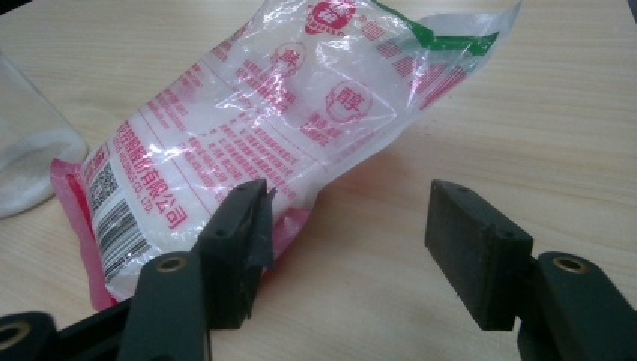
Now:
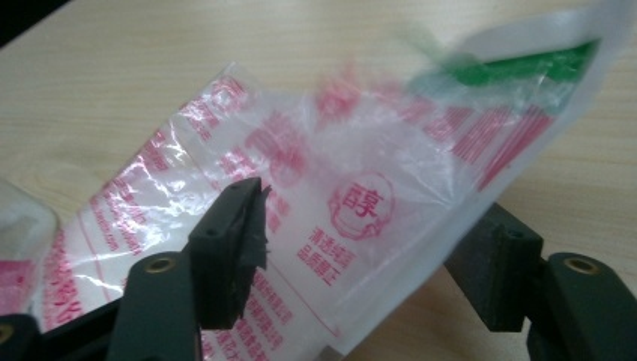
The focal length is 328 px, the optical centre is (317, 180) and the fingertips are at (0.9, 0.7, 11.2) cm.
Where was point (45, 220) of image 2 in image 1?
[78, 144]
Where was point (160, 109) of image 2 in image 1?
[175, 72]
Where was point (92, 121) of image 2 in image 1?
[111, 77]
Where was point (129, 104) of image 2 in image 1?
[147, 67]
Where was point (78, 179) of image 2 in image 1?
[103, 119]
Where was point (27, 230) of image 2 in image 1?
[60, 151]
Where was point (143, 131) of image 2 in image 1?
[159, 87]
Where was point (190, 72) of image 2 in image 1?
[199, 48]
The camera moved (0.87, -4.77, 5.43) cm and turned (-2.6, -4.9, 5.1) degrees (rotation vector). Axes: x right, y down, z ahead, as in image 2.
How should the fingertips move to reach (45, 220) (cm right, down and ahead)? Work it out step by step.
Same point in image 1: (78, 144)
Lens distortion: small
Without the rotation = (78, 144) rotated by (2.6, 4.9, -5.1) degrees = (115, 150)
Parallax in x = 115 − 45 = 70 px
Pixels from centre = 115 − 317 = -202 px
Depth = (focal length × move right − pixels from centre × move ahead) ÷ parallax = (328 × 0.87 − (-202) × 5.43) ÷ 70 = (285.36 − (-1096.86)) ÷ 70 = 1382.22 ÷ 70 = 19.7 cm
Right of the camera ≈ -16.5 cm
Down from the camera ≈ 2.4 cm
From the fingertips = (right, down, depth) − fingertips = (-16.5, 2.4, 19.7) − (0.9, 0.7, 11.2) = (-17.4, 1.7, 8.5) cm
Between the fingers? no
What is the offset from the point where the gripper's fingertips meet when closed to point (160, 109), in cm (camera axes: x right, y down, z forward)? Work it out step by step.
Same point in image 1: (175, 72)
Lens distortion: small
Without the rotation = (175, 72) rotated by (2.6, 4.9, -5.1) degrees = (196, 71)
Parallax in y = 71 − 109 = -38 px
Pixels from centre = 71 − 180 = -109 px
Depth = (focal length × move down − pixels from centre × move ahead) ÷ parallax = (328 × (-4.77) − (-109) × 5.43) ÷ (-38) = (-1564.56 − (-591.87)) ÷ (-38) = -972.69 ÷ (-38) = 25.6 cm
Right of the camera ≈ -12.4 cm
Down from the camera ≈ -5.6 cm
From the fingertips = (right, down, depth) − fingertips = (-12.4, -5.6, 25.6) − (0.9, 0.7, 11.2) = (-13.3, -6.3, 14.4) cm
Between the fingers? no
